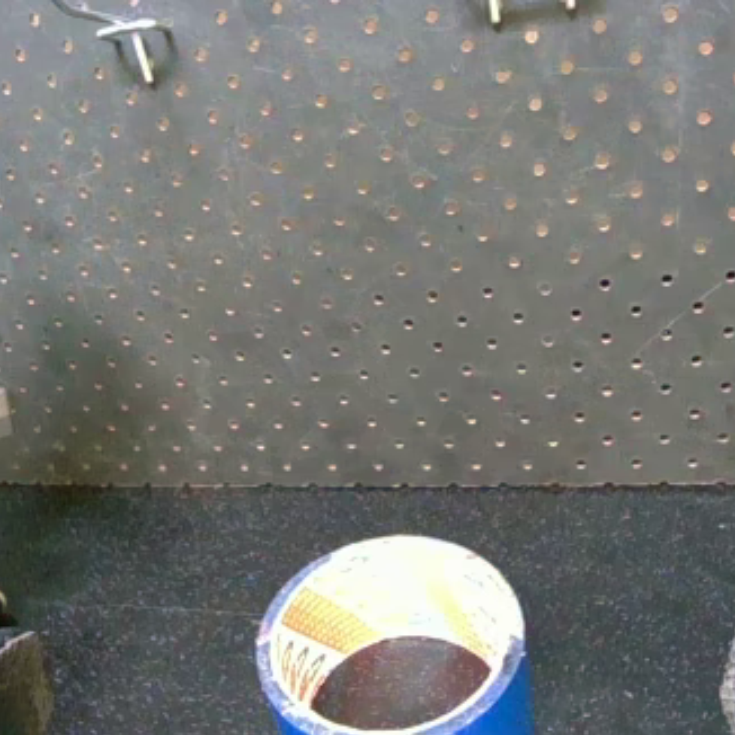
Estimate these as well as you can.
**Question:** Scanning this image right to left, as in Arabic, would you reach the pegboard at 623,240 after or before the centre?
**Answer:** before

**Question:** To slide the pegboard at 623,240 toward the centre of the photo, which side of it should I push, right or left?
**Answer:** right

